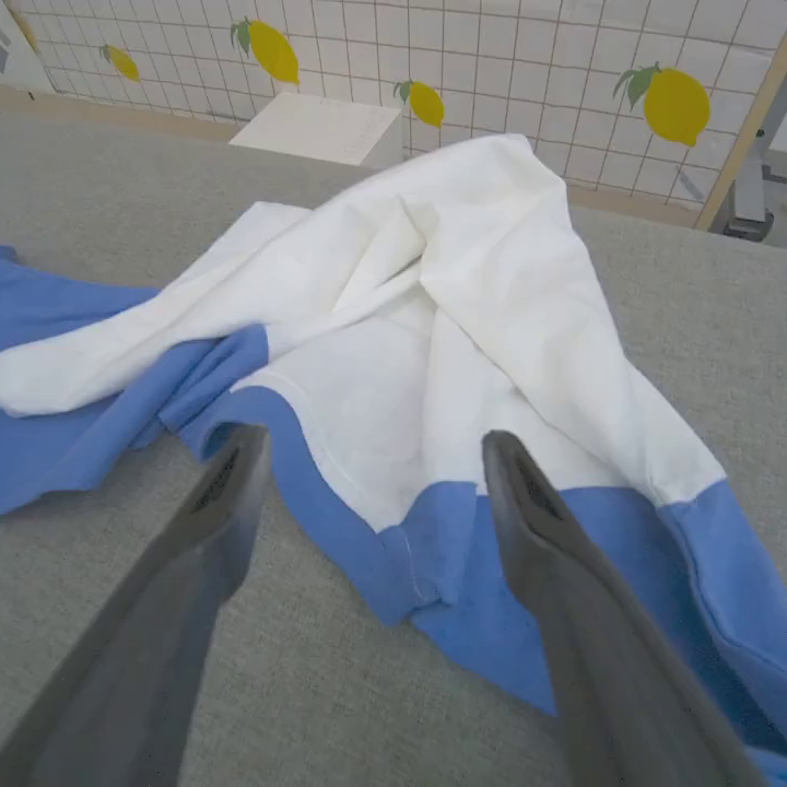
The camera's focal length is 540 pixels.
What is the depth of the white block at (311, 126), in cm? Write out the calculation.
Real size ≈ 24.0 cm
Edge pixels: (254, 118), (402, 140)
Size in the image = √((402 − 254)² + (140 − 118)²) = 150 px
Depth = focal length × real size / size in the image = 540 × 24.0 / 150 = 86.4 cm
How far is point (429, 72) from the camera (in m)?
0.770
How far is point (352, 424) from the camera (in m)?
0.217
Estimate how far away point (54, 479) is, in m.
0.202
